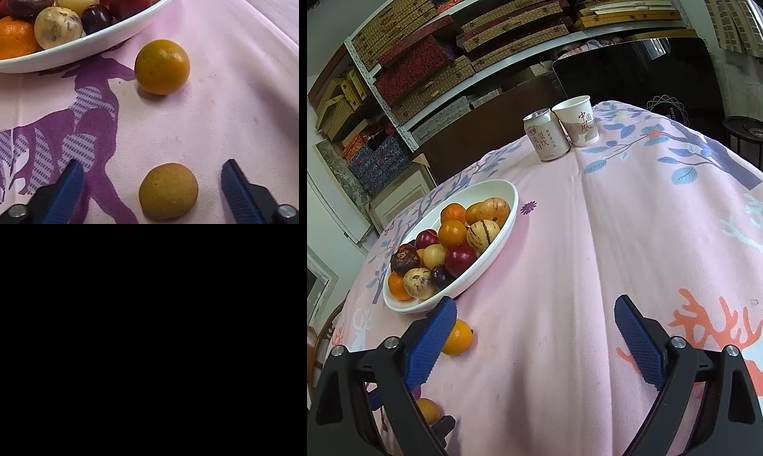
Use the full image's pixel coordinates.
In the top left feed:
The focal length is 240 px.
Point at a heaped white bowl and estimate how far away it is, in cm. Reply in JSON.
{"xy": [77, 49], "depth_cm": 16.1}
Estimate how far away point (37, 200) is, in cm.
8.0
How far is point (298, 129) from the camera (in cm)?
13.7
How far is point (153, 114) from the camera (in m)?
0.16
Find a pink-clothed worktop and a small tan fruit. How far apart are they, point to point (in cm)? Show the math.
Pink-clothed worktop: pixel (253, 64), depth ~ 18.0 cm
Small tan fruit: pixel (167, 191), depth ~ 10.4 cm
Difference in the image plane ~ 10.3 cm
Depth difference = 18.0 - 10.4 = 7.6 cm
Straight-line distance = sqrt(difference in the image plane**2 + depth difference**2) = sqrt(10.3**2 + 7.6**2) = 12.8 cm
